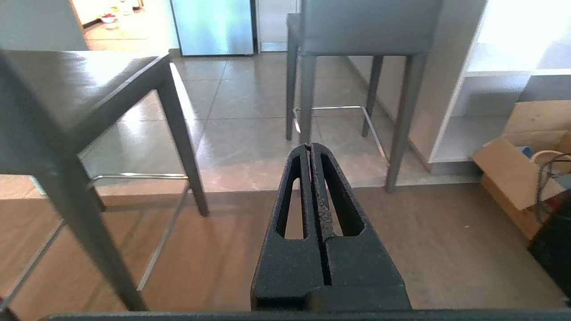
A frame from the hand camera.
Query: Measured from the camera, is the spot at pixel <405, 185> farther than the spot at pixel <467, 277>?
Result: Yep.
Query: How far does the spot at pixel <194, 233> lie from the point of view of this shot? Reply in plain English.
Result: Approximately 98.6 cm.
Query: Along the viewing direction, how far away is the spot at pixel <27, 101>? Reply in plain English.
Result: 34.3 cm.
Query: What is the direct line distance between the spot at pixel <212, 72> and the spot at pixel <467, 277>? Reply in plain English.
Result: That's roughly 202.5 cm.
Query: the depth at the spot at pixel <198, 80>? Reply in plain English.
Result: That's 205.9 cm.
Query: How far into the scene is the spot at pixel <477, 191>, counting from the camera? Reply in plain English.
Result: Maybe 115.2 cm.
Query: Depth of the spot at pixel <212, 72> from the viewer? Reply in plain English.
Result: Roughly 219.2 cm from the viewpoint.
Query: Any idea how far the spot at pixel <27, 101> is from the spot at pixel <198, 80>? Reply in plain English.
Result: Straight line: 182.3 cm.
